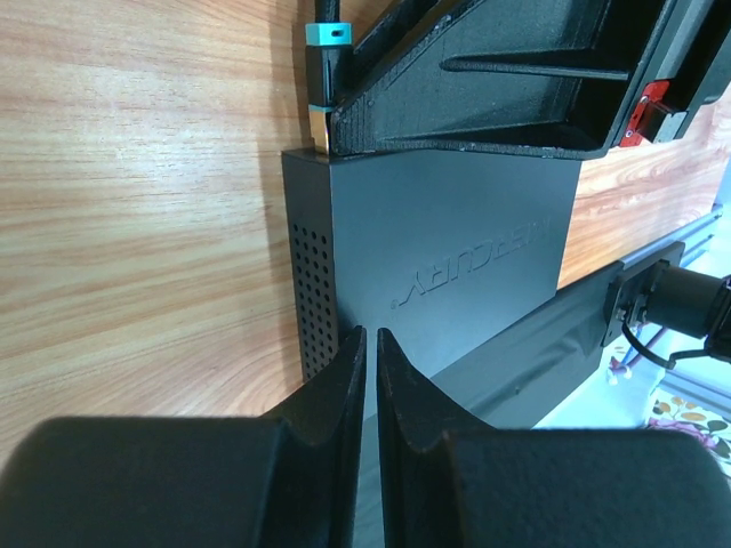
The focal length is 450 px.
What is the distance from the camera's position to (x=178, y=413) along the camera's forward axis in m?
0.14

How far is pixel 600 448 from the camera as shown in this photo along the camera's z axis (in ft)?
0.10

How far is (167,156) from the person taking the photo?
4.54 inches

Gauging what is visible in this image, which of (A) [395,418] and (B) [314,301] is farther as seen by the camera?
(B) [314,301]

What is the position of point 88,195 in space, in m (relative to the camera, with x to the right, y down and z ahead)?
(-0.068, -0.020, 0.106)

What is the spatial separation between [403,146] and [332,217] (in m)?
0.03

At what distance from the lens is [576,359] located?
38.7 cm

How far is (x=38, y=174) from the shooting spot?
0.10 metres

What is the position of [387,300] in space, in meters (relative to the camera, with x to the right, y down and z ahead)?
(0.005, 0.008, 0.156)

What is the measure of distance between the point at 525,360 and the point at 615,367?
23.5 centimetres

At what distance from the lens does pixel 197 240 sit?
5.04 inches

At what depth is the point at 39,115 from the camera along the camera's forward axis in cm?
9.5

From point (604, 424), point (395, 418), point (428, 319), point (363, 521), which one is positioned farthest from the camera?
point (604, 424)

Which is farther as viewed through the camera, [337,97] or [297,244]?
[297,244]

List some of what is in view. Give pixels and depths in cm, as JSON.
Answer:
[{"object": "teal collar", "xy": [328, 34], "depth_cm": 11.6}]

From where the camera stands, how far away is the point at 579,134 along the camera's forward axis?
13.3 centimetres

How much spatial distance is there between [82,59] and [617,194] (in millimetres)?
353

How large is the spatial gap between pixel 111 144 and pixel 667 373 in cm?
86.8
